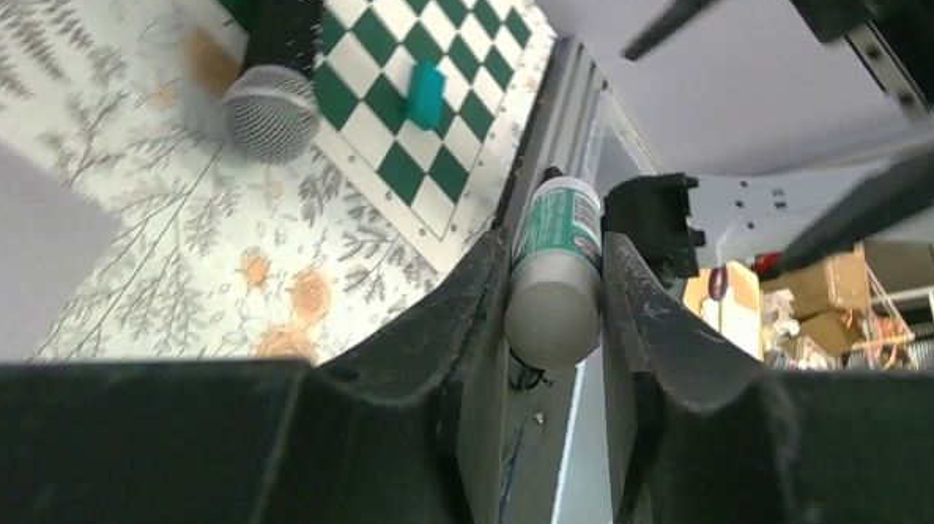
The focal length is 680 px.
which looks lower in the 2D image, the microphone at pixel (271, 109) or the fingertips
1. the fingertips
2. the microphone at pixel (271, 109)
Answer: 1
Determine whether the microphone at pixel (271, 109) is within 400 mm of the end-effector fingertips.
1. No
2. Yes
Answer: 2
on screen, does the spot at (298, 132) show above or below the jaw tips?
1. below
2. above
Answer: 2
